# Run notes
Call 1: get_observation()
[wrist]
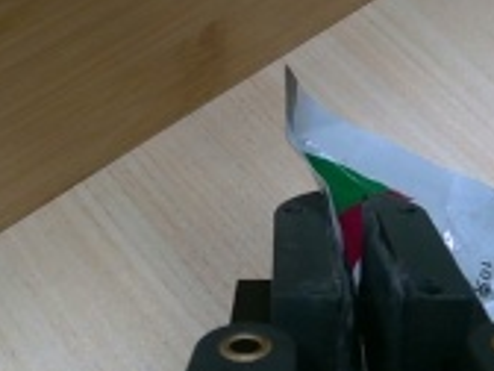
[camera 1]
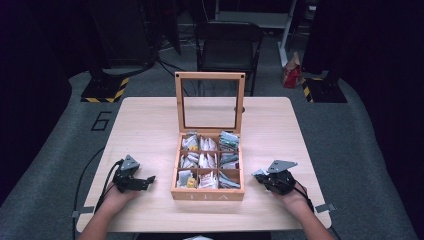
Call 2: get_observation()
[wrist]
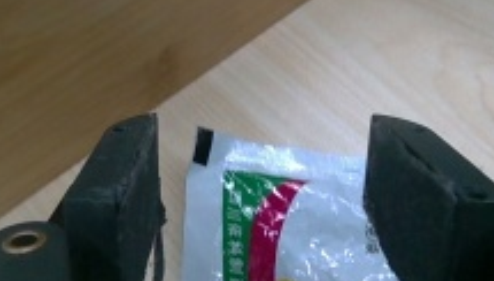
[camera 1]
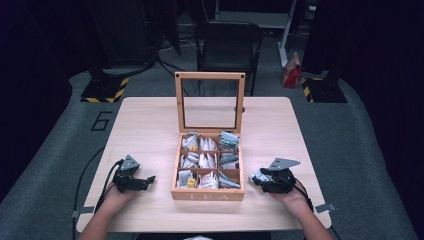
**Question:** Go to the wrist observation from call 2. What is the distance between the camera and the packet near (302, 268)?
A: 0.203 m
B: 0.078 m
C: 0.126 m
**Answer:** C

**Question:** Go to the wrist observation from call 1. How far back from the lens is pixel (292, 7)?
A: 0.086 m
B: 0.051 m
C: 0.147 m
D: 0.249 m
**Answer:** C

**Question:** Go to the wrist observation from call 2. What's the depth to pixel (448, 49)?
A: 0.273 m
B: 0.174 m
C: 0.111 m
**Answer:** B

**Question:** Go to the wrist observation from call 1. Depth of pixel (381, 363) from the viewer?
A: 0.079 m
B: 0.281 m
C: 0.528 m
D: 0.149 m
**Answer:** A

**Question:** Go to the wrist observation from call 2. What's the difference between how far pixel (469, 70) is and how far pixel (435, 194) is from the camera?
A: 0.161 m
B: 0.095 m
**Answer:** B

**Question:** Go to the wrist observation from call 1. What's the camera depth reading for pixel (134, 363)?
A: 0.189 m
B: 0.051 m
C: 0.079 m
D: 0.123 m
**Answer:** D

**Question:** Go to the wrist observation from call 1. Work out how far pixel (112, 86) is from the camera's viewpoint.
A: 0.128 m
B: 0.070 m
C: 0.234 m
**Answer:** A

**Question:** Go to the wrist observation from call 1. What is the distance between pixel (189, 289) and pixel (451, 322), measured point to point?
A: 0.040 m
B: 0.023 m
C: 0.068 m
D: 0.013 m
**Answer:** C

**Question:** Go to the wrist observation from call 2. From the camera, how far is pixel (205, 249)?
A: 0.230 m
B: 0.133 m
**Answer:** B

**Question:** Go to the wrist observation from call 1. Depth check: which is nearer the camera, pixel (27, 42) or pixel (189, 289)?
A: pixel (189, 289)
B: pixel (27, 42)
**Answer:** B

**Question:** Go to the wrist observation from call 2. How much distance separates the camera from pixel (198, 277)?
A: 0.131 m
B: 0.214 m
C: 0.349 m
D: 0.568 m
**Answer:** A

